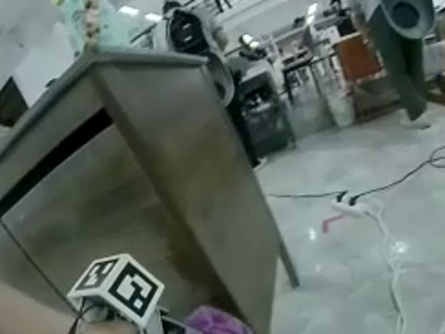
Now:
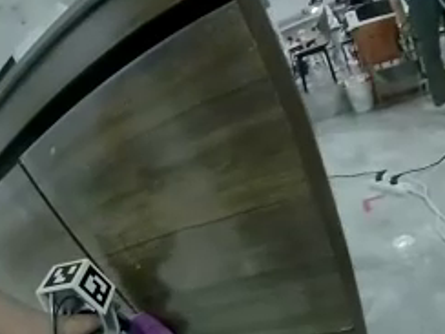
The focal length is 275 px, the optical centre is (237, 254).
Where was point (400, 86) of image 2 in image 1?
[382, 99]
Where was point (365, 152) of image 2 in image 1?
[337, 170]
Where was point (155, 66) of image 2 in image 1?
[74, 168]
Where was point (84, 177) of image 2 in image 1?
[44, 236]
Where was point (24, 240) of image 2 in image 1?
[10, 274]
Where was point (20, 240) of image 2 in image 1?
[7, 274]
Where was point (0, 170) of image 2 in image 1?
out of view
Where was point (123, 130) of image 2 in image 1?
[62, 208]
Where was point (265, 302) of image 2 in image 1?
hidden
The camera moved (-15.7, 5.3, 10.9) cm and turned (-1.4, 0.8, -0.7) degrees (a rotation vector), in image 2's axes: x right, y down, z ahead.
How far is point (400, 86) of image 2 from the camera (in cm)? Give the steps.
Same point in image 1: (382, 99)
Lens distortion: too large to triangulate
Estimated depth ~ 205.7 cm
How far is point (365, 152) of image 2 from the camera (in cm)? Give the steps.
Same point in image 1: (337, 170)
Lens distortion: too large to triangulate
Estimated depth ~ 148.6 cm
